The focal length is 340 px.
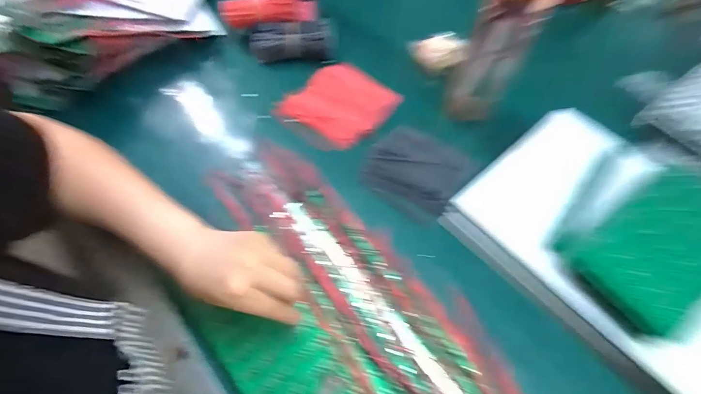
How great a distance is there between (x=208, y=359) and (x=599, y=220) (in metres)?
0.424

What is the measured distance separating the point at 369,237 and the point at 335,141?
15.1 cm

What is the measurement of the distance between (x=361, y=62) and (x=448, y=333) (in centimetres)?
41.2

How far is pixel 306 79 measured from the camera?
1.716ft

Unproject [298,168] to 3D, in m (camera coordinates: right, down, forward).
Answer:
(-0.067, -0.037, 0.445)

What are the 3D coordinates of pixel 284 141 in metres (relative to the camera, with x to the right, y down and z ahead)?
(-0.090, -0.077, 0.471)

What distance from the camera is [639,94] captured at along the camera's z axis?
0.556m

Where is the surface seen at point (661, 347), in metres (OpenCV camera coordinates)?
(0.282, 0.137, 0.311)

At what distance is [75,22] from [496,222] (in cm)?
59.2

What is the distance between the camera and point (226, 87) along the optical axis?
0.513 meters

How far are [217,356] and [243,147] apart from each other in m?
0.261

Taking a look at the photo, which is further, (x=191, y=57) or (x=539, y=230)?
(x=191, y=57)

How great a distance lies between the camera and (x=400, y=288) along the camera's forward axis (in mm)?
370

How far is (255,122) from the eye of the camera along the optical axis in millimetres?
488

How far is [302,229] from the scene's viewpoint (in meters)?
0.402

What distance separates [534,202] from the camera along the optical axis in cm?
40.7

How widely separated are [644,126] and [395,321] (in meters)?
0.477

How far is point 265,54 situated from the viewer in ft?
1.779

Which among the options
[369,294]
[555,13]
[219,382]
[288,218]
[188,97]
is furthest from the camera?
[555,13]

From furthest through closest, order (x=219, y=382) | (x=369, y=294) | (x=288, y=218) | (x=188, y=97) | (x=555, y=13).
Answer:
(x=555, y=13) → (x=188, y=97) → (x=288, y=218) → (x=369, y=294) → (x=219, y=382)

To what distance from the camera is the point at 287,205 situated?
41.4 cm

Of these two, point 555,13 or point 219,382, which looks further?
point 555,13

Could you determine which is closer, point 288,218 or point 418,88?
point 288,218
